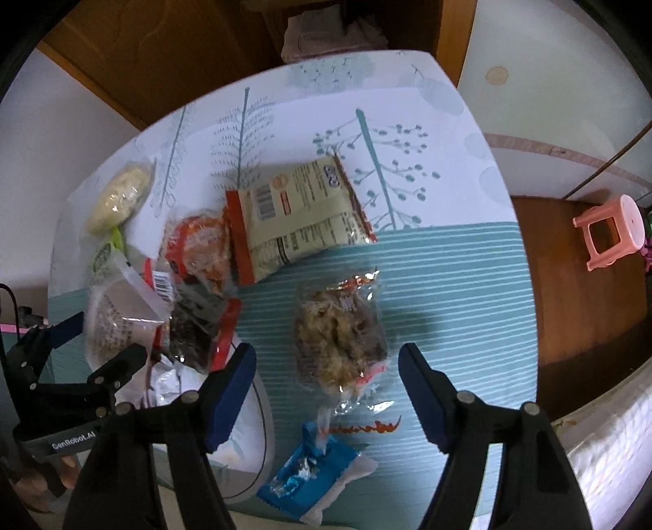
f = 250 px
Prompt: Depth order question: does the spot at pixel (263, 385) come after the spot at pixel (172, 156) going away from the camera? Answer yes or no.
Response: No.

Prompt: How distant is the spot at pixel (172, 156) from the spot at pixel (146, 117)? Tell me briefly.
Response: Going straight from the spot at pixel (146, 117) to the spot at pixel (172, 156) covers 123.9 cm.

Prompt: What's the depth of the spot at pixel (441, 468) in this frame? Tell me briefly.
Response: The spot at pixel (441, 468) appears at a camera distance of 11.8 cm.

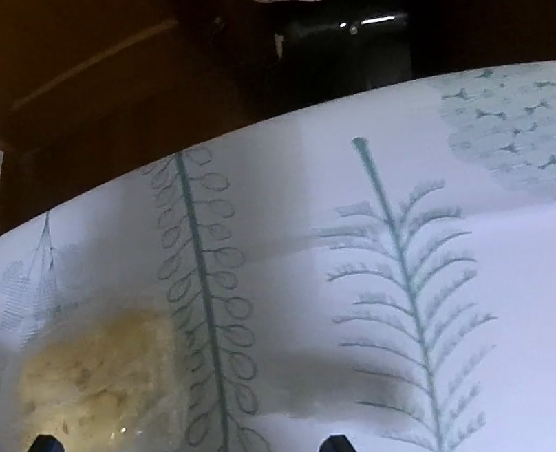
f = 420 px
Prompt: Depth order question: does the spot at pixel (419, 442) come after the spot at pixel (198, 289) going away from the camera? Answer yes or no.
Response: No.

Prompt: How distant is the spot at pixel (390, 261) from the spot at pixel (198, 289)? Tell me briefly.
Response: Going straight from the spot at pixel (198, 289) to the spot at pixel (390, 261) covers 8.3 cm.

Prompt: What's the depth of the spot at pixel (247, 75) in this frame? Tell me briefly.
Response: The spot at pixel (247, 75) appears at a camera distance of 104.8 cm.

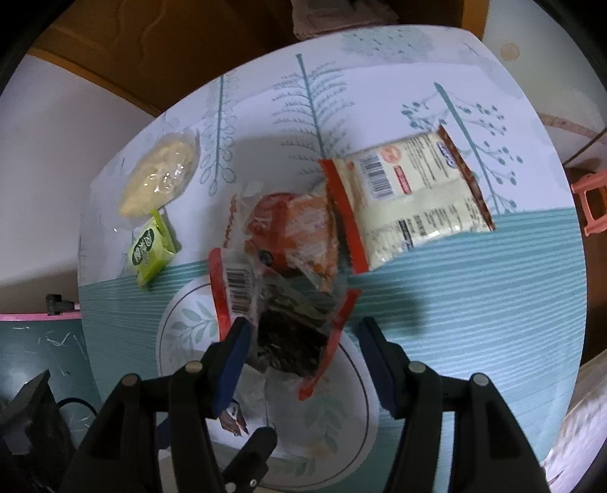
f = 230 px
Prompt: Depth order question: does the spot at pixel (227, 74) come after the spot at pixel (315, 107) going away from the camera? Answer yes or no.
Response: Yes.

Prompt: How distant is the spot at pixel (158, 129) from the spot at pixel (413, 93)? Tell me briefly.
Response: Going straight from the spot at pixel (413, 93) to the spot at pixel (158, 129) covers 27.2 cm.

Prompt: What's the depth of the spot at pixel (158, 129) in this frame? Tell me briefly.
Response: The spot at pixel (158, 129) appears at a camera distance of 20.6 cm.

